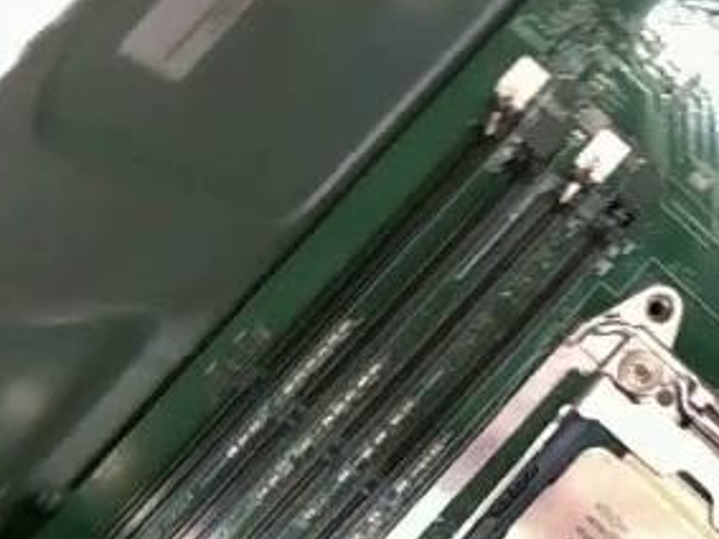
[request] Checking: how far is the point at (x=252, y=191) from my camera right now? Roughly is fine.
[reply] 7 inches.
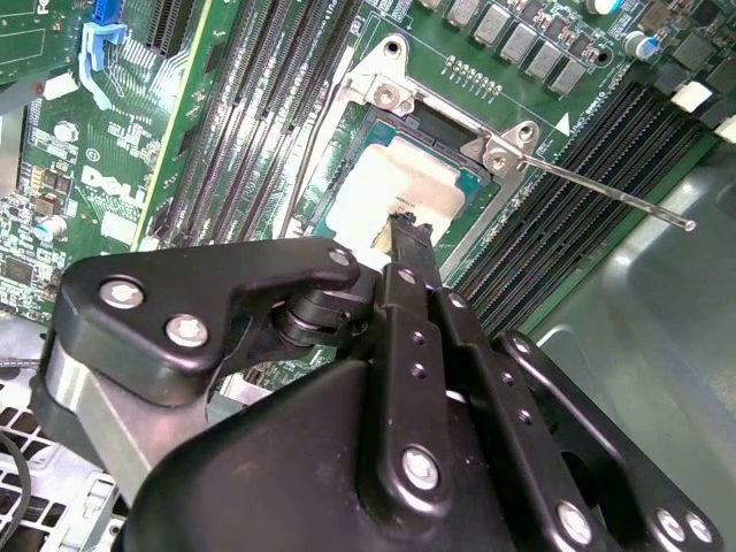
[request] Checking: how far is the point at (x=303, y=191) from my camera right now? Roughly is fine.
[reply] 7 inches.
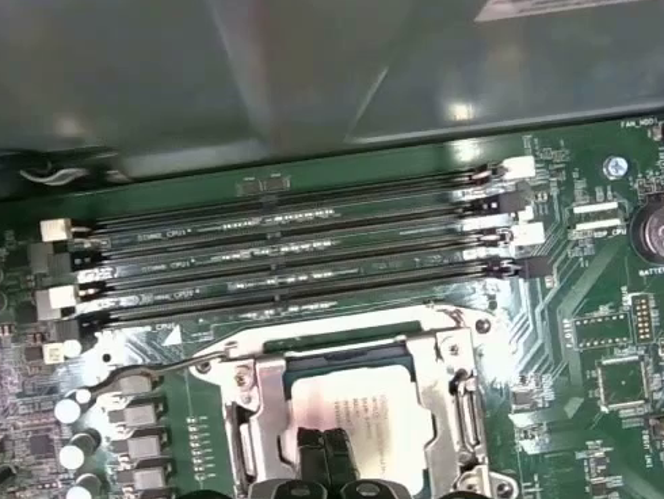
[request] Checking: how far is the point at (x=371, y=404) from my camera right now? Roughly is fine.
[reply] 7 inches.
